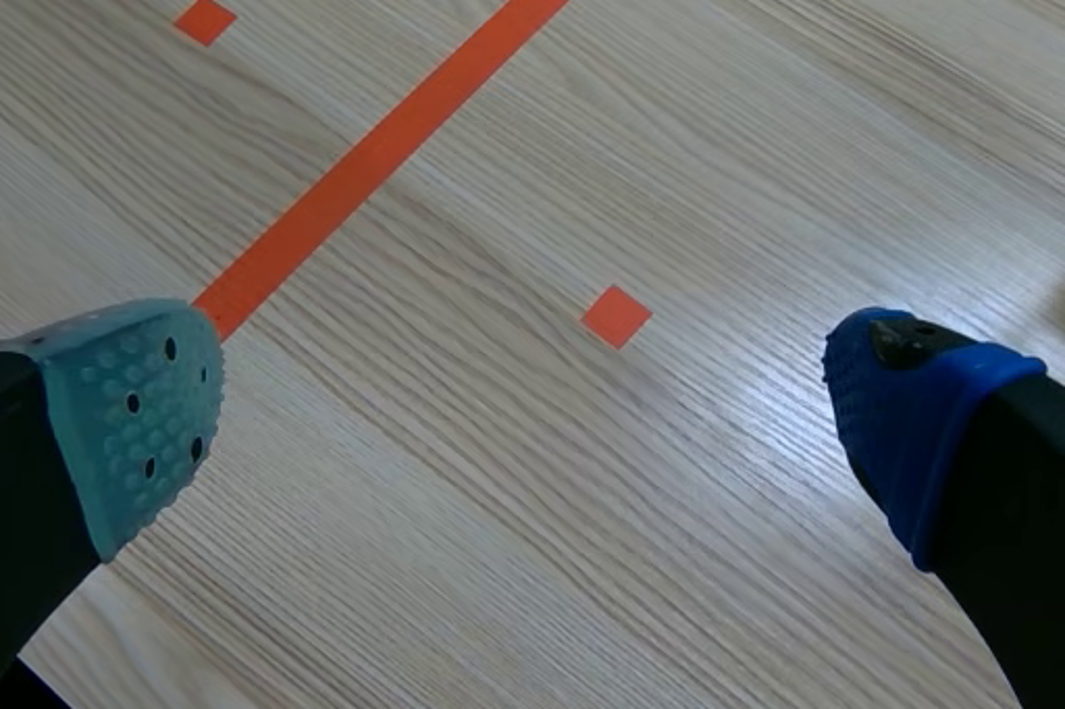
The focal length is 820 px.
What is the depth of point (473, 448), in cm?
29.3
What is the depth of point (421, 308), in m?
0.31
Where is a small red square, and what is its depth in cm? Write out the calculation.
Location: (618, 319)
Opposite edges: (595, 300), (635, 333)
Apparent span = sqrt((635 - 595)^2 + (333 - 300)^2) = 52 px
Physical span: about 2.0 cm
Distance from the camera = focal length * physical span / apparent span = 820 * 2.0 / 52 = 31.5 cm
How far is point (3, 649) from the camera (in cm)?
8.0
